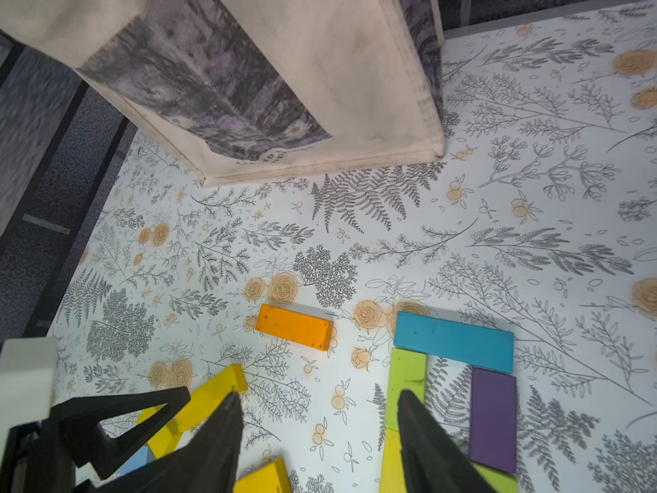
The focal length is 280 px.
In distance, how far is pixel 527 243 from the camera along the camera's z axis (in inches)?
9.90

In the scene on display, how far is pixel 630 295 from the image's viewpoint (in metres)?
0.217

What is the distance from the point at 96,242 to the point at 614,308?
0.724 meters

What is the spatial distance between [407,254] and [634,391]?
0.178 metres

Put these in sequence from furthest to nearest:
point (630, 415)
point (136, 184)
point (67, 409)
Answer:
point (136, 184)
point (630, 415)
point (67, 409)

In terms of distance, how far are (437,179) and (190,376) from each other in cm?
36.3

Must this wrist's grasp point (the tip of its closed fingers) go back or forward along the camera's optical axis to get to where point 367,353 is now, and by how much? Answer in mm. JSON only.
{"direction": "forward", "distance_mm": 175}

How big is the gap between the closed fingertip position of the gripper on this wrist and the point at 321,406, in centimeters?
19.9

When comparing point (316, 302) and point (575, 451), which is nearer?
point (575, 451)

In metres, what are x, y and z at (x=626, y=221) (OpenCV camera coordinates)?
(0.237, -0.019, 0.232)

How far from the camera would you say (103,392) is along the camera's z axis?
1.252 feet

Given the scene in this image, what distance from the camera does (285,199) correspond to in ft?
1.211

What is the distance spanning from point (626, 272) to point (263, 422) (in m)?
0.339

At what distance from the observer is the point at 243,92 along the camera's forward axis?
234 mm

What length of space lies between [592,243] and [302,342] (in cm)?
26.4

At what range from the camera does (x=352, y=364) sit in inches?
10.72

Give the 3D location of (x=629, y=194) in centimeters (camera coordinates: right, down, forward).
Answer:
(24.4, -3.9, 23.7)

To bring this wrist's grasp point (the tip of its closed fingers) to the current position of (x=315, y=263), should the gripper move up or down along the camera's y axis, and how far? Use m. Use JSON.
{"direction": "up", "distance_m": 0.032}

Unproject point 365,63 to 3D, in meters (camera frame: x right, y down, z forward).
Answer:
(0.031, -0.144, 0.237)

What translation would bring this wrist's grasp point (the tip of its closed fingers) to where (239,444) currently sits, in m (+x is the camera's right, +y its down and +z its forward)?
(-0.025, 0.009, -0.006)

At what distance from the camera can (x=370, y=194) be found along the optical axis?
325 mm

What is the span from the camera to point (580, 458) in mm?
198

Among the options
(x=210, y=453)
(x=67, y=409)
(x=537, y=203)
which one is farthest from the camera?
(x=537, y=203)

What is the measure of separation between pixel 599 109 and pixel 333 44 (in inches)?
9.82

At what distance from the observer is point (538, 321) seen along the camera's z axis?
0.758 feet

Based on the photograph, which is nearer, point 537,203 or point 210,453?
point 210,453

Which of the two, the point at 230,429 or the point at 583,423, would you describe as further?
the point at 583,423
